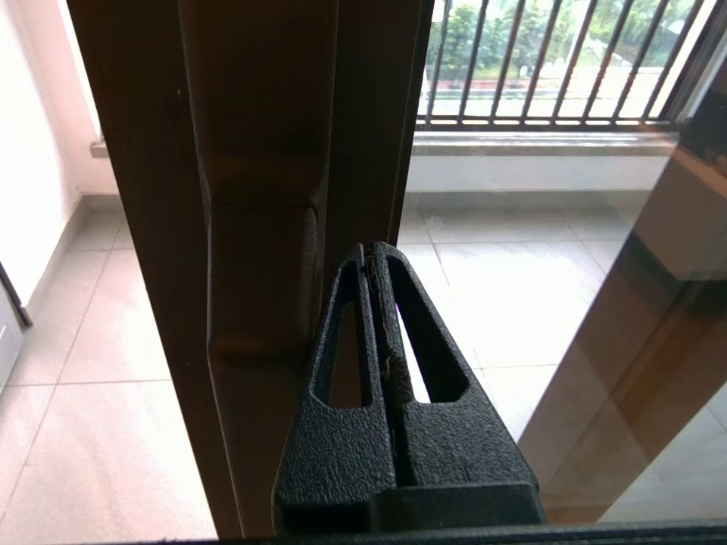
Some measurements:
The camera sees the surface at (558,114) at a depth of 81.7 in.
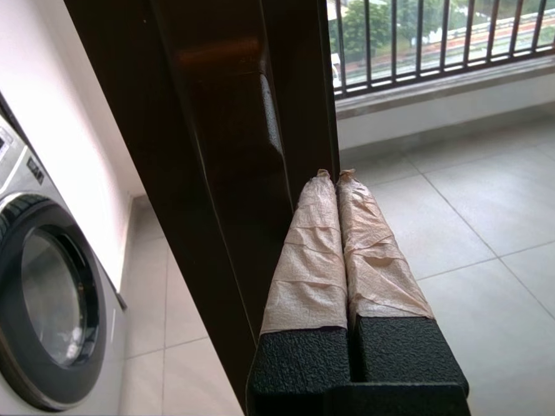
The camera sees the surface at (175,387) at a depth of 47.8 in.
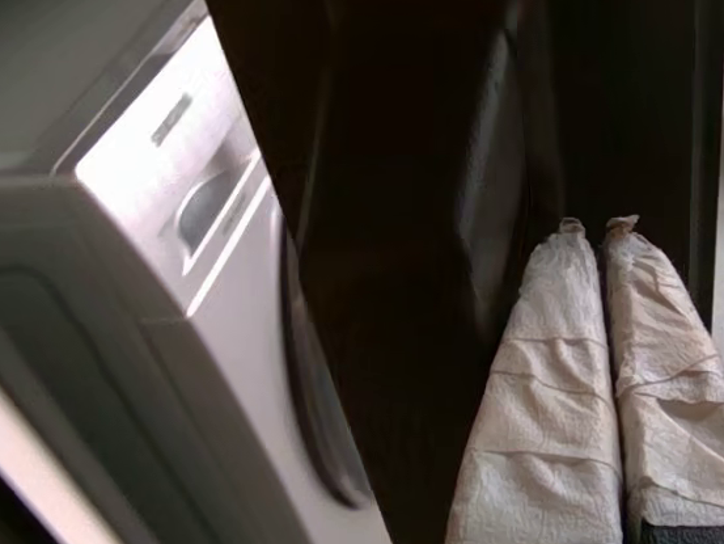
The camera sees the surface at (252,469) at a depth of 29.3 in.
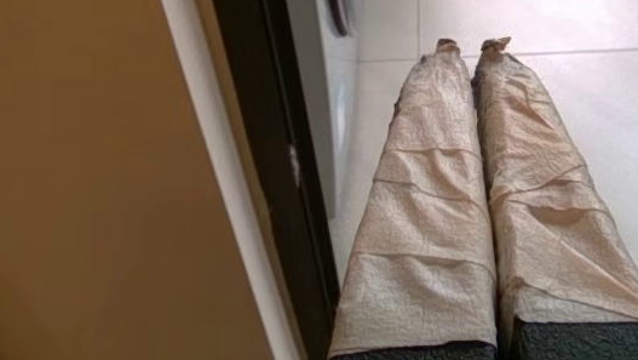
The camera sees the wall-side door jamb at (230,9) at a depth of 21.0 in.
